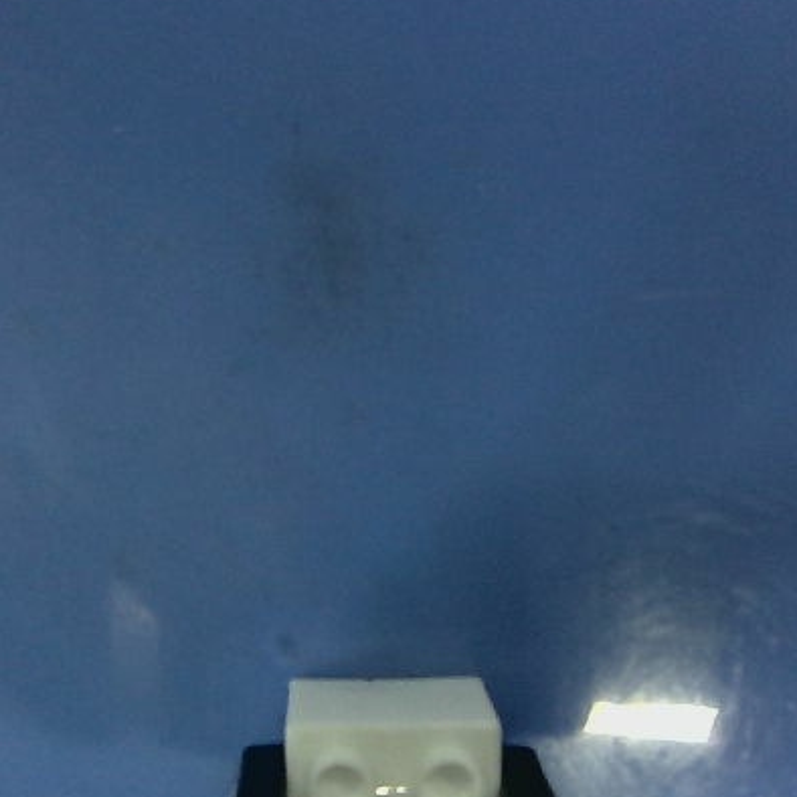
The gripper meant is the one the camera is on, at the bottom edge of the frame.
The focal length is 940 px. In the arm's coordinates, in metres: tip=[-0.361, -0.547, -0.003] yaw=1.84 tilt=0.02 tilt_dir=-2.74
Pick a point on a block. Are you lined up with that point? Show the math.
Block: pixel (393, 759)
Where the gripper would land: (397, 795)
Offset right in the picture ≈ -0.001 m
Offset up in the picture ≈ 0.014 m
Picture right, in the arm's axes = (cos(yaw), sin(yaw)) = (cos(1.84), sin(1.84)) = (-0.266, 0.964)
Picture up, in the arm's axes = (-sin(yaw), cos(yaw)) = (-0.964, -0.266)
Move = offset right × picture right + offset up × picture up = -0.001 × (-0.266, 0.964) + 0.014 × (-0.964, -0.266) = (-0.013, -0.005) m
Target = tip + move = (-0.361, -0.547) + (-0.013, -0.005) = (-0.374, -0.552) m
Distance to move = √((-0.013)² + (-0.005)²) = 0.014 m
Lined up (within 0.02 m)? 0.014 < 0.02, so yes
